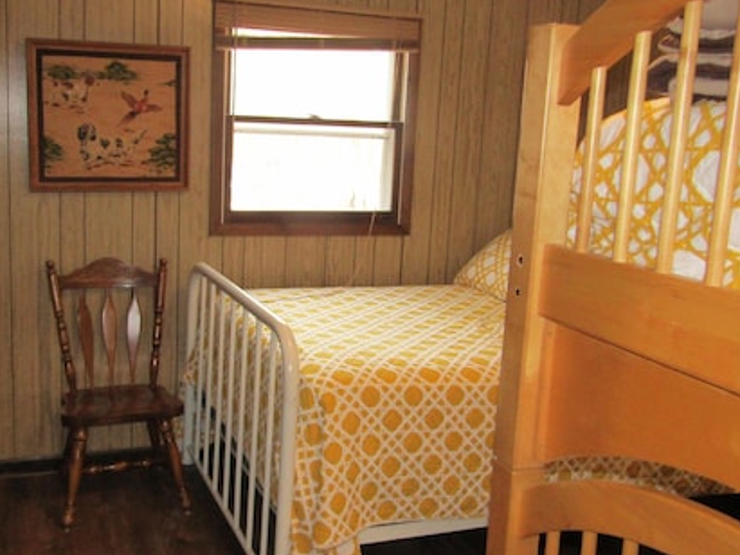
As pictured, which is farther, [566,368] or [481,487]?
[481,487]

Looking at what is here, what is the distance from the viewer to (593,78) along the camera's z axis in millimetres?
1131

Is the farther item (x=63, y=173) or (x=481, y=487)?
(x=63, y=173)

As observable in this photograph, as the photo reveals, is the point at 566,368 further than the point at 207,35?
No

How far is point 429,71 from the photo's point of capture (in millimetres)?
3742

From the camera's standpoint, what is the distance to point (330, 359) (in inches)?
96.4

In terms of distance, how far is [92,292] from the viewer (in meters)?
3.22

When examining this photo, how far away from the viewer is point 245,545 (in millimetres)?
2565

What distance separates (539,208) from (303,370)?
50.5 inches

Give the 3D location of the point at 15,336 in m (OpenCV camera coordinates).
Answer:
(-1.47, 0.24, 3.14)

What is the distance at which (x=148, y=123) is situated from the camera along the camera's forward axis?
10.5 ft

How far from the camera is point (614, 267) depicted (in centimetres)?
107

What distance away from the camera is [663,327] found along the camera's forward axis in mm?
987

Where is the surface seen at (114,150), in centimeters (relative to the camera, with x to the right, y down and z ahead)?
(-106, -53, 316)

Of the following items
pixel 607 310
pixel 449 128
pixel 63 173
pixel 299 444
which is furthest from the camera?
pixel 449 128

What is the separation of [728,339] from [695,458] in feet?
0.53

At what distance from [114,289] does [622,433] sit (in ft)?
8.35

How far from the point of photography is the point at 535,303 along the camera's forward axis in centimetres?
124

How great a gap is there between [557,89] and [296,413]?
132 centimetres

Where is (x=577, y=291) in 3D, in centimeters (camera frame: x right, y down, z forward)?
(30, 2, 116)

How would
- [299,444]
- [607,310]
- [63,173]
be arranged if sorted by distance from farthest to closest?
[63,173]
[299,444]
[607,310]

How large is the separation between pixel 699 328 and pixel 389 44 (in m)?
2.91

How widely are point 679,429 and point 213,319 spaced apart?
221 centimetres
